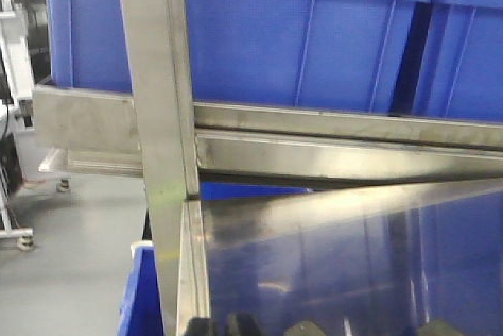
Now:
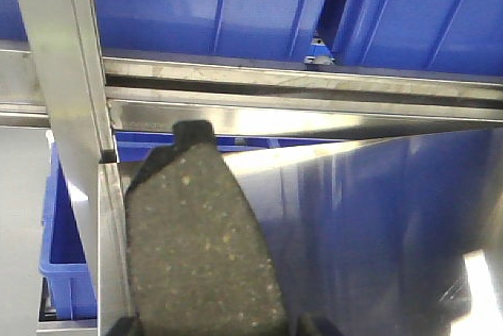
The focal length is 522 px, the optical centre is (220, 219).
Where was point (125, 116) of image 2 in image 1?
[211, 153]
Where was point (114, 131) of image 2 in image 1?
[199, 172]
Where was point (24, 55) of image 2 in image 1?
[125, 102]
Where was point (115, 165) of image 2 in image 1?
[197, 202]
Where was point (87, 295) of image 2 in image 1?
out of view
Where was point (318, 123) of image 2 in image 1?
[406, 165]
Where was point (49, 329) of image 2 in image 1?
out of view
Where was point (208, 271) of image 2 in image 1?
moved
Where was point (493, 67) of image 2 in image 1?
out of view
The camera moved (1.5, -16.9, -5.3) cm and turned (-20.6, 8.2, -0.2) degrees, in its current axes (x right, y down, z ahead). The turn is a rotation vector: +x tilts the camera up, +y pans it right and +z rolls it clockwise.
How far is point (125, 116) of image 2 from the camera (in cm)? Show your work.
Same point in image 1: (211, 153)
Lens distortion: small
Corrected for the turn = (211, 153) rotated by (20.6, -8.2, 0.2) degrees = (130, -59)
Shift in y = -59 - 116 = -175 px
Pixels from centre = -59 - 219 = -278 px
Depth = (focal length * move down - pixels from centre * move ahead) / shift = (522 * (-16.9) - (-278) * (-5.3)) / (-175) = (-8821.8 - 1473.4) / (-175) = -10295.2 / (-175) = 58.8 cm
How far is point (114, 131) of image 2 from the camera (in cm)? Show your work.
Same point in image 1: (199, 172)
Lens distortion: small
Corrected for the turn = (199, 172) rotated by (20.6, -8.2, 0.2) degrees = (117, -36)
Shift in y = -36 - 131 = -167 px
Pixels from centre = -36 - 219 = -255 px
Depth = (focal length * move down - pixels from centre * move ahead) / shift = (522 * (-16.9) - (-255) * (-5.3)) / (-167) = (-8821.8 - 1351.5) / (-167) = -10173.3 / (-167) = 60.9 cm
